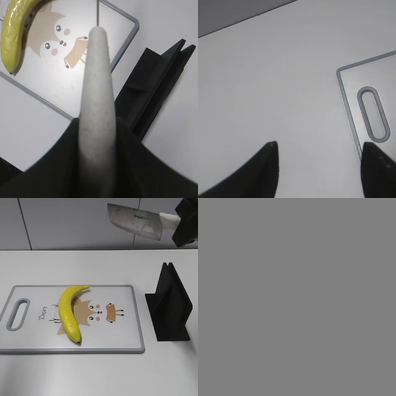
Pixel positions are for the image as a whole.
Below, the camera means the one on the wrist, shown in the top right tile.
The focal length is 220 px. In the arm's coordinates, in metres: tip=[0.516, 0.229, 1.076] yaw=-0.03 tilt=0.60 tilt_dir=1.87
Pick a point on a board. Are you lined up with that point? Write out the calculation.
Board: pixel (349, 111)
Spot straight below the gripper: (351, 150)
Gap right in the image ≈ -0.002 m
Gap up in the image ≈ 0.075 m
Image right, in the arm's axes = (cos(yaw), sin(yaw)) = (cos(-0.03), sin(-0.03)) = (1.000, -0.030)
Image up, in the arm's axes = (-sin(yaw), cos(yaw)) = (0.030, 1.000)
Move = gap right × image right + gap up × image up = -0.002 × (1.000, -0.030) + 0.075 × (0.030, 1.000) = (0.000, 0.075) m
Goal = tip + move = (0.516, 0.229) + (0.000, 0.075) = (0.516, 0.304) m
Distance to move = √(0.000² + 0.075²) = 0.075 m
Lined up (within 0.02 m)? 0.075 ≥ 0.02, so no
